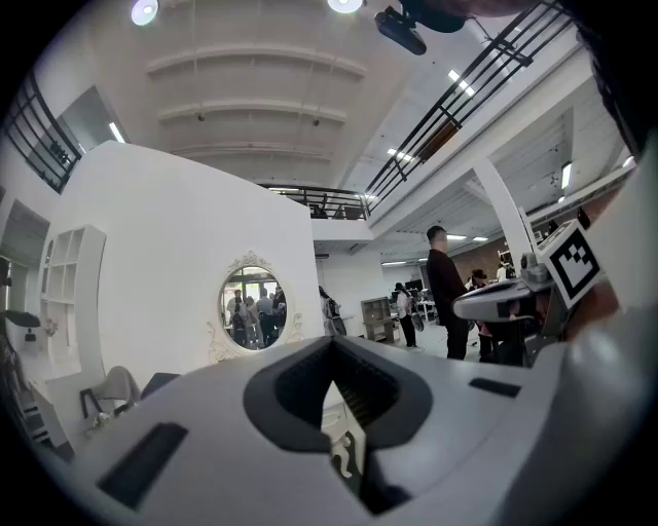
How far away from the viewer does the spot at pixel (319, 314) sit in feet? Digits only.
3.6
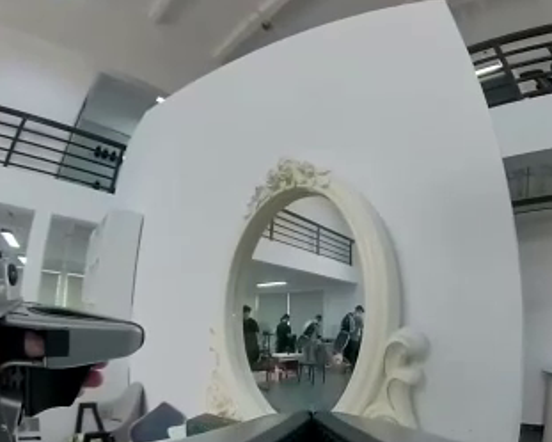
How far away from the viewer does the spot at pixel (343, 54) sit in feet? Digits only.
2.5
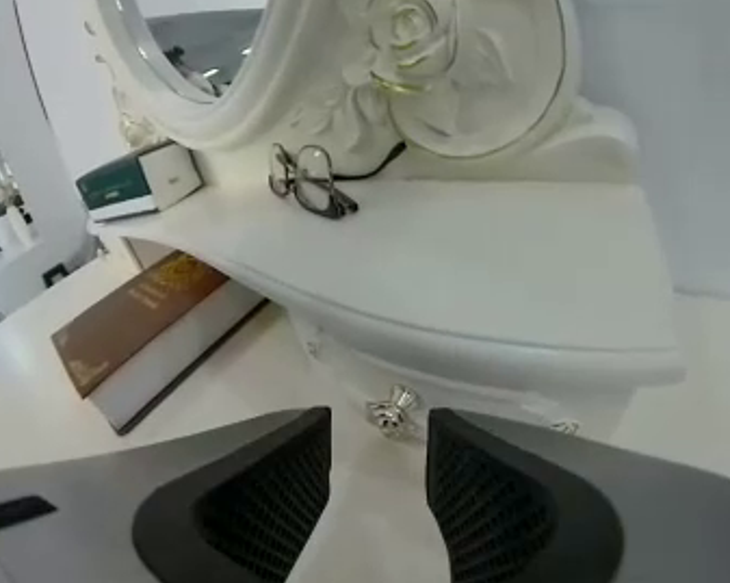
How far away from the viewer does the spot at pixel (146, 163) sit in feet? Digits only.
1.1
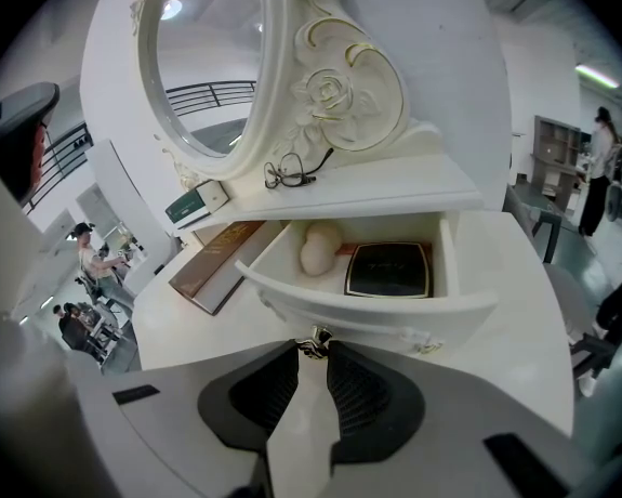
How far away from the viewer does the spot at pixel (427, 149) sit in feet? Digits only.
0.5
